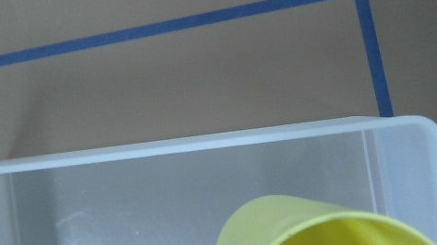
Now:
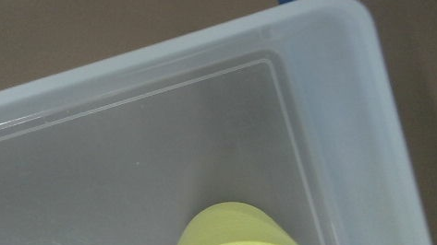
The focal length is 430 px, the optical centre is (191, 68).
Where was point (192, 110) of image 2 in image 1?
[299, 154]
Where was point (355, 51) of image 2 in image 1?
[427, 149]
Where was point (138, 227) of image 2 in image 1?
hidden
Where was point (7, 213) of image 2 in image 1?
[161, 204]
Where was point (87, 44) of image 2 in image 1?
[231, 97]
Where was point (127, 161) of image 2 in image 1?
[248, 183]
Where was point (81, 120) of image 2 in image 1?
[220, 149]
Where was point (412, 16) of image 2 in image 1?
out of view
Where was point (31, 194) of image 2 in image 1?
[179, 194]
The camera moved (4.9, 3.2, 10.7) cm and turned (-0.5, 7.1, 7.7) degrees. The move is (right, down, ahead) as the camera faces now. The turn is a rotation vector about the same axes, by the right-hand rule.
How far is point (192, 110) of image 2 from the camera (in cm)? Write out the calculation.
Match in image 1: (299, 154)
Lens distortion: small
With the camera's turn undone = (299, 154) rotated by (0.5, -7.1, -7.7) degrees = (254, 137)
Disparity in x = 254 - 192 = 62 px
Pixels from centre = 254 - 191 = 63 px
Depth = (focal length * move right - pixels from centre * move ahead) / disparity = (430 * 4.9 - 63 * 10.7) / 62 = (2107 - 674.1) / 62 = 1432.9 / 62 = 23.1 cm
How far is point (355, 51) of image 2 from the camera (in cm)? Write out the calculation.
Match in image 1: (427, 149)
Lens distortion: small
With the camera's turn undone = (427, 149) rotated by (0.5, -7.1, -7.7) degrees = (369, 114)
Disparity in y = 114 - 51 = 63 px
Pixels from centre = 114 - 68 = 46 px
Depth = (focal length * move down - pixels from centre * move ahead) / disparity = (430 * 3.2 - 46 * 10.7) / 63 = (1376 - 492.2) / 63 = 883.8 / 63 = 14.0 cm
